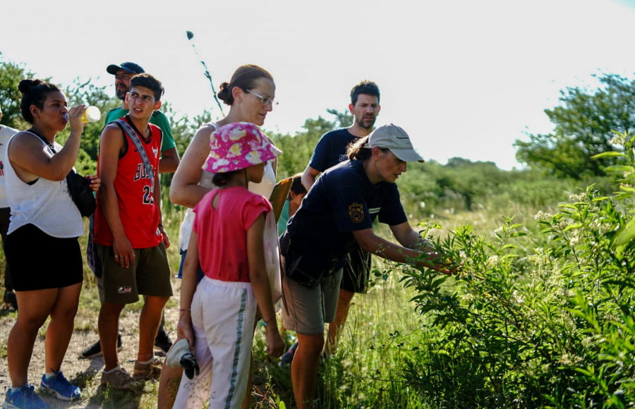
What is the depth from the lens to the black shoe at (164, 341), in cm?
548.4
